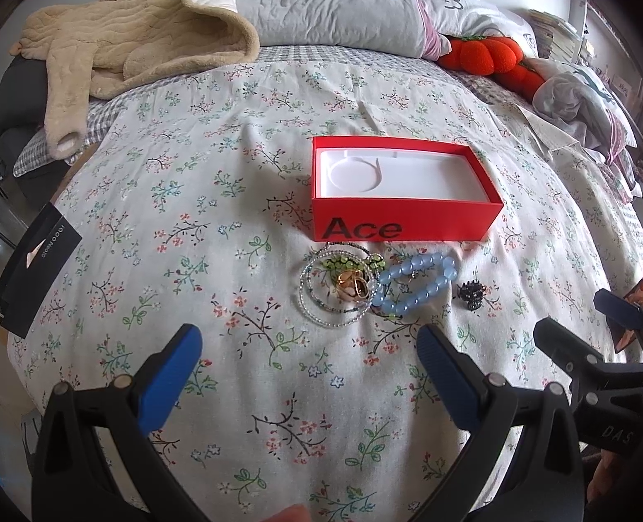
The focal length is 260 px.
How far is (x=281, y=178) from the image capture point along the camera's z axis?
26.9 cm

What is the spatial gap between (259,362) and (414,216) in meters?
0.17

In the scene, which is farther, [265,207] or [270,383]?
[265,207]

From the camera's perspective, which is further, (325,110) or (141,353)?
(325,110)

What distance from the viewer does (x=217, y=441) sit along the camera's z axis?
0.444 ft

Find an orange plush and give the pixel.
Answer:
(479, 56)

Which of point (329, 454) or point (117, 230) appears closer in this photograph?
point (329, 454)

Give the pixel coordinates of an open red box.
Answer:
[405, 225]

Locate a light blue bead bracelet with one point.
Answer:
[417, 286]

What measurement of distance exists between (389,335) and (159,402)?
0.17m

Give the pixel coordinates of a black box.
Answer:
[32,271]

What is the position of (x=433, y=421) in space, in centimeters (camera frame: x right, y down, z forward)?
(8.4, 11.8, 14.7)

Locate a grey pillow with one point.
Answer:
(339, 19)

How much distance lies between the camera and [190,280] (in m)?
0.20

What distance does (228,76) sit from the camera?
14.81 inches

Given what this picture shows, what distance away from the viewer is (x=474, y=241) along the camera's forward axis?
0.23 m

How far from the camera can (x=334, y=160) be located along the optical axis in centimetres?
23.8

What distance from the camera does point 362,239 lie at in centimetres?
23.4

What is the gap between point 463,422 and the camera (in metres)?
0.06

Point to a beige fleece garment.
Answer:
(124,48)

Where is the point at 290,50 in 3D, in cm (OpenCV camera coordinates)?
(-7.3, -55.6, 49.9)

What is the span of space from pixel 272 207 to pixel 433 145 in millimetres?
184

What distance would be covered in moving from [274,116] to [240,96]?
0.11m
